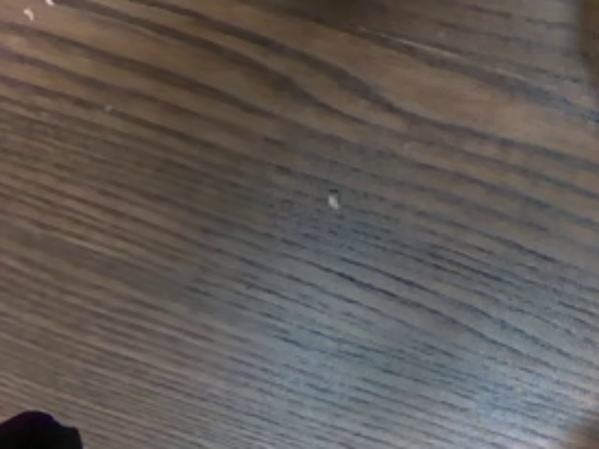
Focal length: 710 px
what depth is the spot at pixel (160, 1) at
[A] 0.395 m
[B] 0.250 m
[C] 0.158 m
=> [C]
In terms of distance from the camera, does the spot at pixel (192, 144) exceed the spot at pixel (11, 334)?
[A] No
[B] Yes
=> [A]
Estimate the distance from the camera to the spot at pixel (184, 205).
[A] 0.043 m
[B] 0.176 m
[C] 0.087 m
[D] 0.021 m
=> [B]
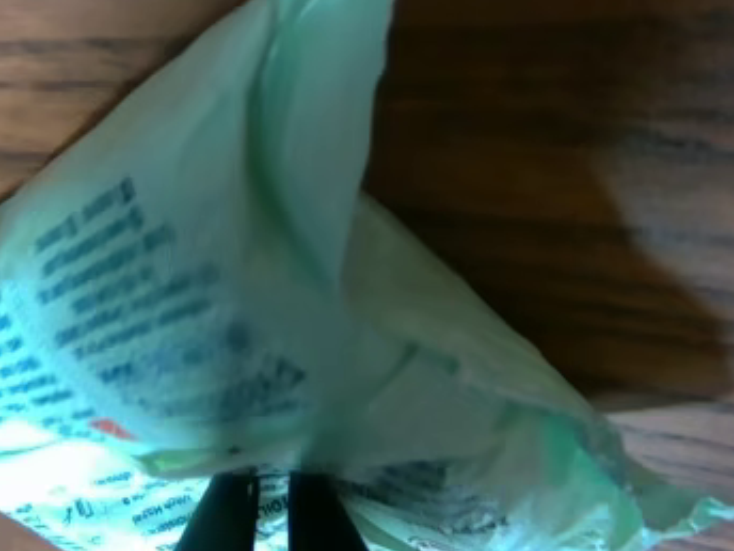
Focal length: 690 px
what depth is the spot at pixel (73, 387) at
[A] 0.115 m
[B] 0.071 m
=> [B]
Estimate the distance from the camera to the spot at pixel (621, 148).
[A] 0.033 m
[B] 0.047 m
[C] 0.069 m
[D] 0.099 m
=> [C]
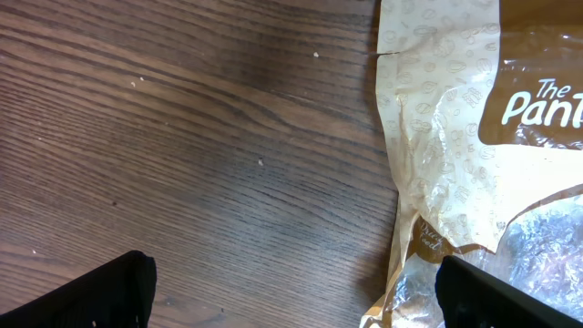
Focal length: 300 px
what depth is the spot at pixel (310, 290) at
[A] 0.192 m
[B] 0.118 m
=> [A]
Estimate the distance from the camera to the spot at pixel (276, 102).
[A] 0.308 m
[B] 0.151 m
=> [B]
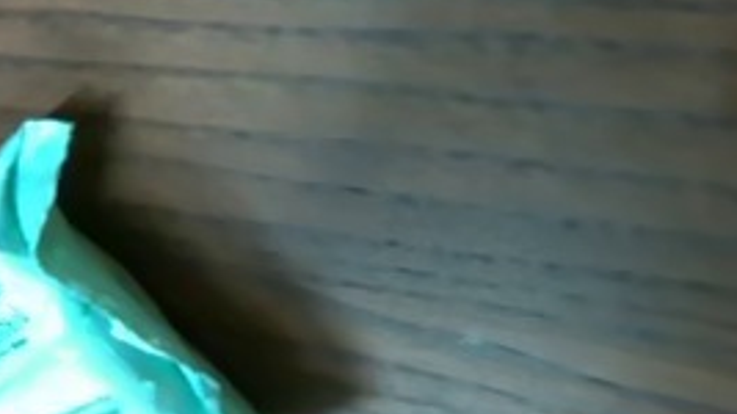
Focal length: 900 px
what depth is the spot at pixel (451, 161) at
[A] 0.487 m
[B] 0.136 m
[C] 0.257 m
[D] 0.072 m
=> [B]
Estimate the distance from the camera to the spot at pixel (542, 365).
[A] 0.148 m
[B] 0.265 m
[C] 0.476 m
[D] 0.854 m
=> [A]
